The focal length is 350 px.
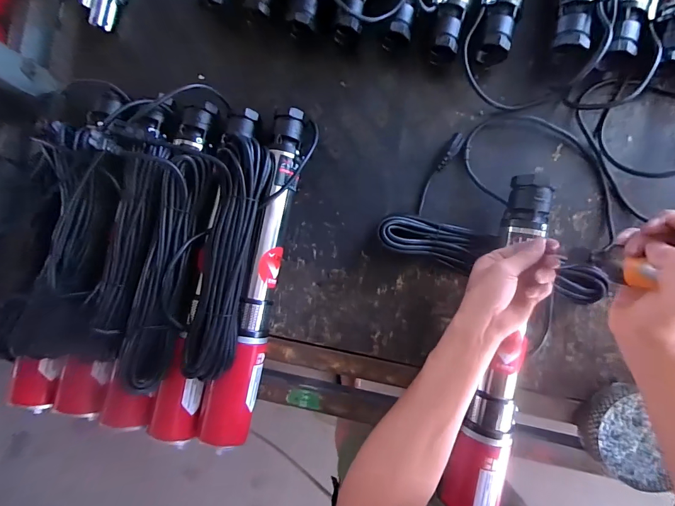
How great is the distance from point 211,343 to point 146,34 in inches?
23.00

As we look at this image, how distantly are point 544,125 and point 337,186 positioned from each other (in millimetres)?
353

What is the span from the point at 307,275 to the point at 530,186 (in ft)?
1.170

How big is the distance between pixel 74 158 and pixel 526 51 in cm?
72.4

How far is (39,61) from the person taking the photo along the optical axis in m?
0.636

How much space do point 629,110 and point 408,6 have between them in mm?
388

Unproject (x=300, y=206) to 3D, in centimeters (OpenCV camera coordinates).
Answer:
(-6.4, -7.9, 60.2)

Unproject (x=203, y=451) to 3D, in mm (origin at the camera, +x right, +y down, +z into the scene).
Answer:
(-545, 806, 1434)

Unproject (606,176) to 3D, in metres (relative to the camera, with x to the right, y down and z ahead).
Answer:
(0.421, -0.120, 0.555)

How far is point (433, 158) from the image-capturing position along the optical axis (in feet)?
1.877

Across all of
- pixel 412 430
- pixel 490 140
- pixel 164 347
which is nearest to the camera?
pixel 412 430

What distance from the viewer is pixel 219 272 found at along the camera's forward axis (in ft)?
1.629

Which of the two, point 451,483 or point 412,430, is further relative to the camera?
point 451,483

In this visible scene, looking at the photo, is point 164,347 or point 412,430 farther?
point 164,347

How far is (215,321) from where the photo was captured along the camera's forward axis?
0.484 meters

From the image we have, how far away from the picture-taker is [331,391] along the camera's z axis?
584 mm

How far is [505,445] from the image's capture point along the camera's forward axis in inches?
19.13

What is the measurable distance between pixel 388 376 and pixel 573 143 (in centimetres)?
47.7

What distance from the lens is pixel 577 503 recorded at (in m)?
1.172

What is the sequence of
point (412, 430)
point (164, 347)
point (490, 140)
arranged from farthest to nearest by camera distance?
point (490, 140), point (164, 347), point (412, 430)

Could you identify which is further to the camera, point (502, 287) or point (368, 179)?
point (368, 179)

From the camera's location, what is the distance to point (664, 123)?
22.24 inches

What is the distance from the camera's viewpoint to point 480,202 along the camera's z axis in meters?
0.572
